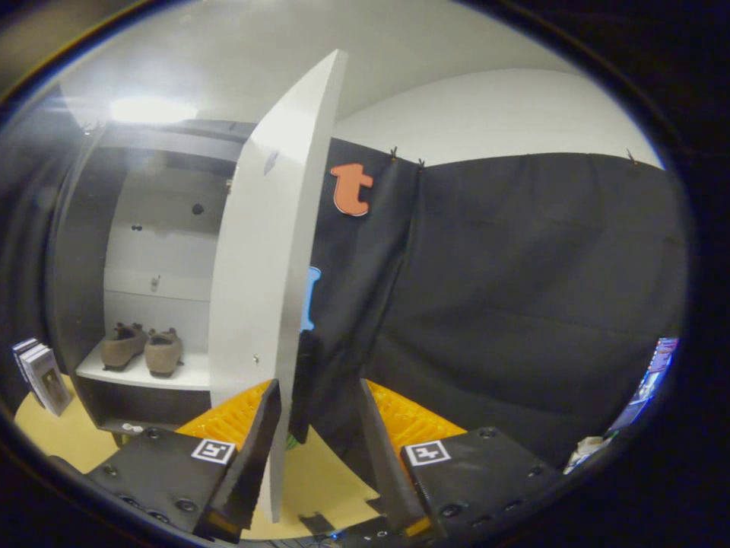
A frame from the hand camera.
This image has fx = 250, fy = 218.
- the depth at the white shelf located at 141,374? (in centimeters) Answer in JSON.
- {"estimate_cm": 33.4}
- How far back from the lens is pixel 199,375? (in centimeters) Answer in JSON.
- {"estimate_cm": 44.1}
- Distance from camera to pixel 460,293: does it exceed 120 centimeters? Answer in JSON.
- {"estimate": false}
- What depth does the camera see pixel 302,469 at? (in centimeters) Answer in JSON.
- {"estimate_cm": 49.8}
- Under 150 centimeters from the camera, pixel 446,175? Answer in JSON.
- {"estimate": true}
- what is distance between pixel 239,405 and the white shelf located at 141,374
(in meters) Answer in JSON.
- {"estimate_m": 0.510}
